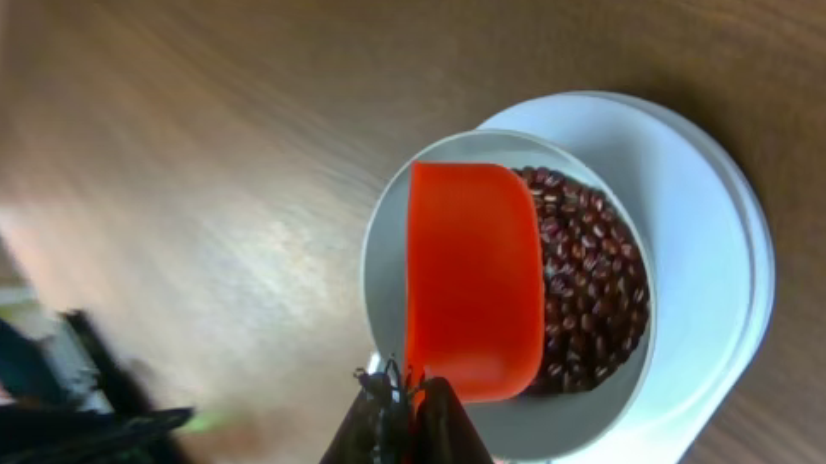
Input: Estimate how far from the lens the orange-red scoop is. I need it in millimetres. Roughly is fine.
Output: 109 millimetres
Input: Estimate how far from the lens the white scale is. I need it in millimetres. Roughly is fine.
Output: 204 millimetres
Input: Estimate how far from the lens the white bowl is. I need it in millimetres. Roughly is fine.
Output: 209 millimetres
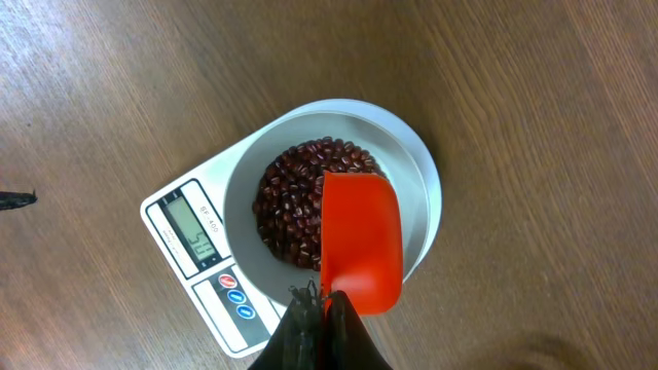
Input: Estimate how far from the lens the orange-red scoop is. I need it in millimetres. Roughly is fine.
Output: 109 millimetres
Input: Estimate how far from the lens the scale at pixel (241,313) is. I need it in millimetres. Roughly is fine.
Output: 271 millimetres
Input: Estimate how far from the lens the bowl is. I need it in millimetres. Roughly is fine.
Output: 214 millimetres
